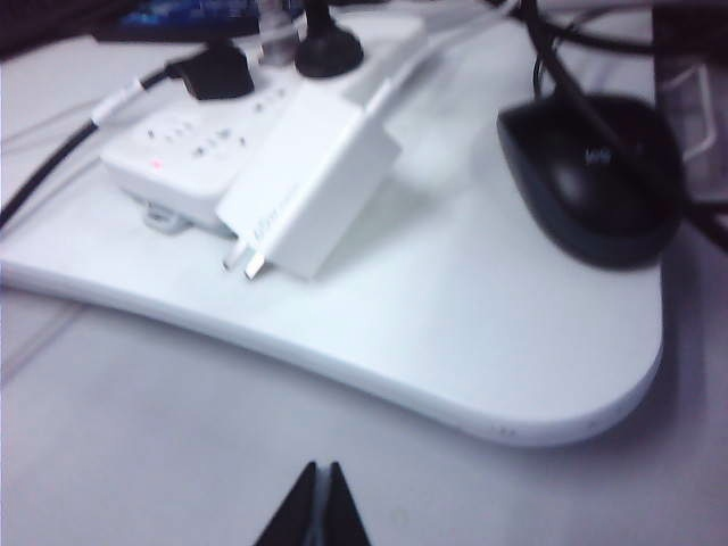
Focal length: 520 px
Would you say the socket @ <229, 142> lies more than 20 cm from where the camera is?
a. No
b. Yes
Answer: b
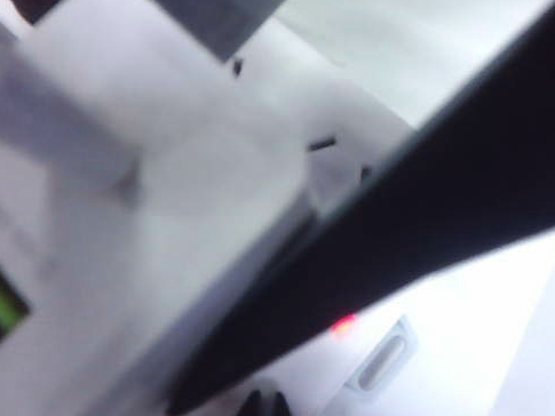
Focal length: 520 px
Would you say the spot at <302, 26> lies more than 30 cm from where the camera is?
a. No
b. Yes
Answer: a
